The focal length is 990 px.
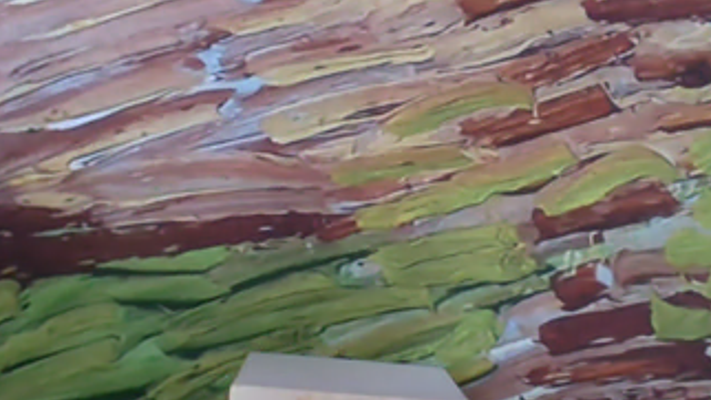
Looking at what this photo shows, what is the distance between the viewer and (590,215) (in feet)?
1.012

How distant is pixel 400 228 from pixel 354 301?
27 millimetres

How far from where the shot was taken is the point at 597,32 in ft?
1.022

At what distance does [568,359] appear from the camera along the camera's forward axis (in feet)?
1.004

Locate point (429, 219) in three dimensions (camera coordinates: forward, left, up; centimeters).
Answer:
(30.7, -2.3, -0.6)

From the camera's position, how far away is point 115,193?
0.304 m

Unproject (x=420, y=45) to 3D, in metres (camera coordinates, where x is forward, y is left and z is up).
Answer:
(0.310, -0.020, 0.048)

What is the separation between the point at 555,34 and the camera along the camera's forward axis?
0.311 m

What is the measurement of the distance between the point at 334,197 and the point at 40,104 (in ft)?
0.308

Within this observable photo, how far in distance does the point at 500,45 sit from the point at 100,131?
0.413 ft

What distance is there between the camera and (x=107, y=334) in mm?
302

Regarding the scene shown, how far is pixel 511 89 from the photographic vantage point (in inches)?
12.19

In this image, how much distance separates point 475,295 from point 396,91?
0.067m

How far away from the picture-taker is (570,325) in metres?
0.307

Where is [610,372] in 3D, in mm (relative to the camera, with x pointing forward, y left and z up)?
(306, -78, -53)

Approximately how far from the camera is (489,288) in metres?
0.306

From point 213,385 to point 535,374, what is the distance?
99 millimetres

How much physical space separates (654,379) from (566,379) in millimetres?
27
